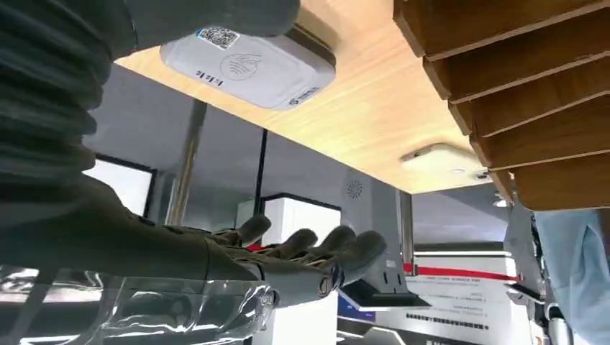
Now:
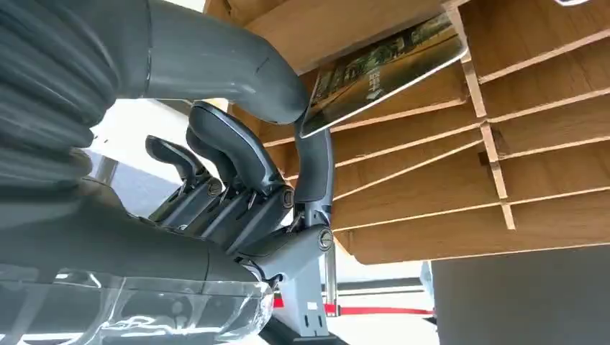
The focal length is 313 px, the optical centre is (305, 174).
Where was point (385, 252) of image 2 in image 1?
[567, 195]
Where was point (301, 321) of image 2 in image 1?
[380, 278]
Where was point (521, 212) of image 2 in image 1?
out of view
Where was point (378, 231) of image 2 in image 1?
[555, 169]
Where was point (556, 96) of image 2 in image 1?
out of view
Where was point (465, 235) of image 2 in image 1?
out of view
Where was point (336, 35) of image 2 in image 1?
out of view
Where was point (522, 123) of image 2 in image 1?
out of view
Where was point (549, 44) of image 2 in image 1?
out of view
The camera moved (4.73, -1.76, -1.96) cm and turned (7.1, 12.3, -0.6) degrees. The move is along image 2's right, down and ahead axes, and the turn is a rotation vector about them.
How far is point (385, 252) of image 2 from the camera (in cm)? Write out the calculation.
Match in image 1: (567, 195)
Lens distortion: small
Without the rotation = (567, 195) rotated by (-7.1, -12.3, 0.6) degrees = (471, 231)
Disparity in x = 471 - 385 = 86 px
Pixels from centre = 471 - 305 = 166 px
Depth = (focal length · move right - pixels from centre · move ahead) / disparity = (313 · 4.73 - 166 · (-1.96)) / 86 = (1480.49 - (-325.36)) / 86 = 1805.85 / 86 = 21.0 cm
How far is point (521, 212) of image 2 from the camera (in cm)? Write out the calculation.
Match in image 1: out of view, so can't triangulate
Estimated depth ≈ 16.9 cm
